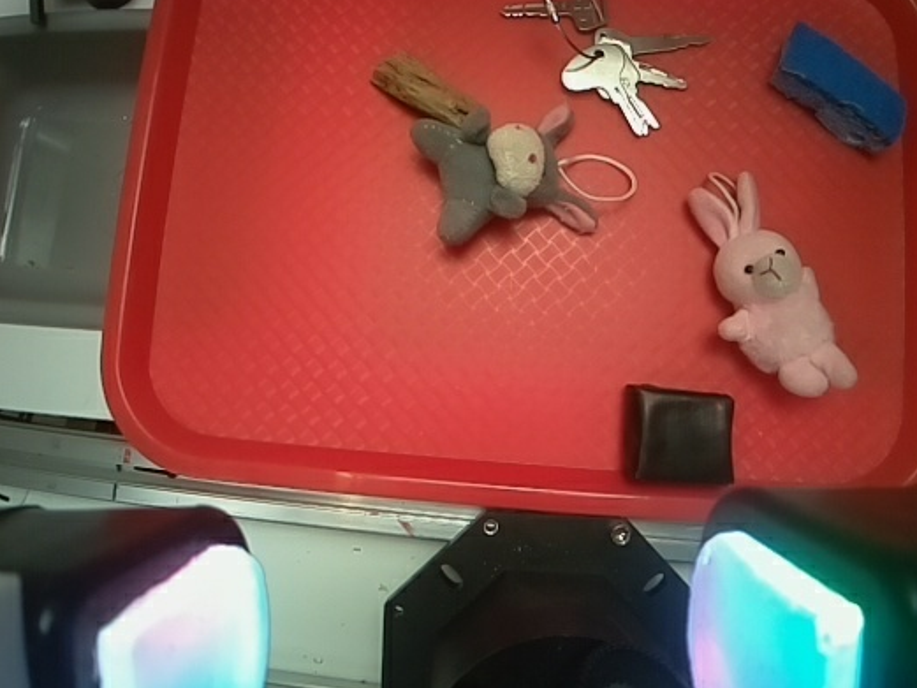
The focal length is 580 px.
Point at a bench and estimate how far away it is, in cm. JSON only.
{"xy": [333, 555], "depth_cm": 29.3}
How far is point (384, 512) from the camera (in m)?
0.294
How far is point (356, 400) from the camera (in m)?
0.293
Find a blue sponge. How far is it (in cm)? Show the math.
Position in the image: (835, 85)
Edges: (783, 46), (898, 139)
Size in the image = √((898 - 783)² + (139 - 46)²) = 148 px
Actual size ≈ 7.4 cm
Depth = focal length · actual size / size in the image = 580 · 7.4 / 148 = 29.0 cm
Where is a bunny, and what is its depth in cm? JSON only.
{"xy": [771, 285], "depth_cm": 26.2}
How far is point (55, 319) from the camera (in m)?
0.324
